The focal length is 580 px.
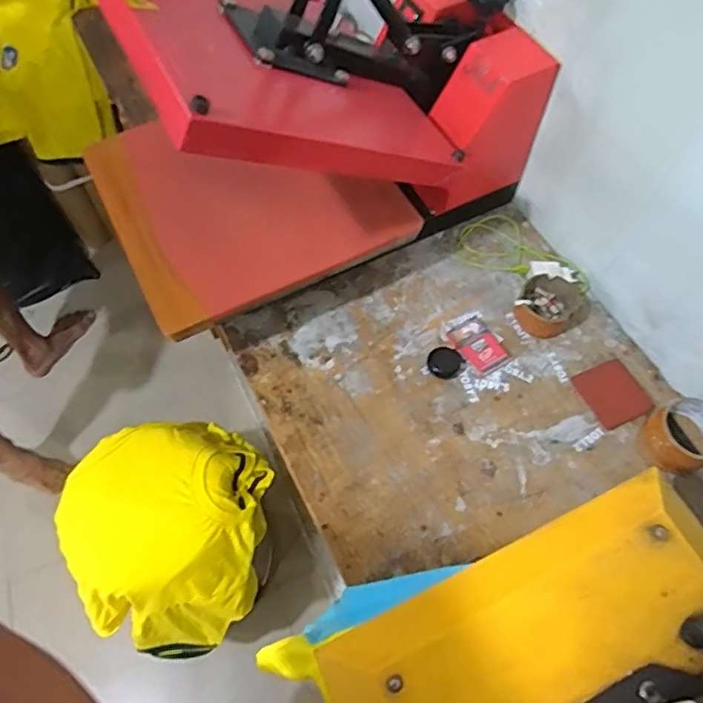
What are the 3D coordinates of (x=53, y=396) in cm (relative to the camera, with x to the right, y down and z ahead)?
(-92.5, 13.9, 178.6)

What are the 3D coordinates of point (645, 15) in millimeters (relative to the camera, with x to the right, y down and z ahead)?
(343, -392, 671)

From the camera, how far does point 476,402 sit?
819 millimetres

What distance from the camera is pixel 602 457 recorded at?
2.542 ft

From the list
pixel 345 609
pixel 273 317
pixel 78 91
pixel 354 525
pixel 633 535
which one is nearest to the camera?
pixel 633 535

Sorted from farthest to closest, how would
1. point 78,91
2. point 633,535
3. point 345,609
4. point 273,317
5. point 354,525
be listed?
point 78,91
point 273,317
point 354,525
point 345,609
point 633,535

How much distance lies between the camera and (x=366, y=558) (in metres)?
0.720

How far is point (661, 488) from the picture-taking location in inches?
22.19

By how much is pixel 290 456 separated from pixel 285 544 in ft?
2.709

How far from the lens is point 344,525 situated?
0.733 meters

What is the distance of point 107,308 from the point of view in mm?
1877

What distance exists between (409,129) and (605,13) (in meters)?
0.287

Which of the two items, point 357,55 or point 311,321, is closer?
point 357,55

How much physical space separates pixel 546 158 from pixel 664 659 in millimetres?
670

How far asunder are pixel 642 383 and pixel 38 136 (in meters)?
1.489

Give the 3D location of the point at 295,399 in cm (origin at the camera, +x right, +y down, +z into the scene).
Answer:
(-8.0, 6.8, 81.9)

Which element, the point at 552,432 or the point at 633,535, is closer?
the point at 633,535

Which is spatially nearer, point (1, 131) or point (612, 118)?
point (612, 118)

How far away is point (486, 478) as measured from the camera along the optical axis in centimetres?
76.6

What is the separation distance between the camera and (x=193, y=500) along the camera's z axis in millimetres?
1007

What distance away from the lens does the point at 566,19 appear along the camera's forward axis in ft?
2.390

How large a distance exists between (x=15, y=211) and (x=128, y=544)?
3.634ft

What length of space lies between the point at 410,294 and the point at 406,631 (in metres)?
0.525
